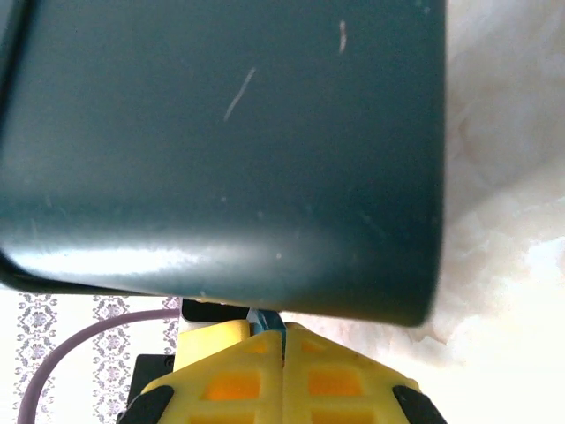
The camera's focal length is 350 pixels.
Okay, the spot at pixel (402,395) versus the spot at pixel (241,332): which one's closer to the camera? The spot at pixel (402,395).
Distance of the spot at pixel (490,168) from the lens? 14.3 cm.
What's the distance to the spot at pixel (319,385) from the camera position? 7.1 cm.
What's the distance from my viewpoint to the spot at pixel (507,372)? 14.2 cm.
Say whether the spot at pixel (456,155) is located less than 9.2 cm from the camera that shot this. No.
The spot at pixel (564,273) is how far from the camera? 11.5 cm.
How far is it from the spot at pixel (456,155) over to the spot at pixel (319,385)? 13.5 cm.
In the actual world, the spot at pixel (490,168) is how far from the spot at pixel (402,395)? 11.7 cm.
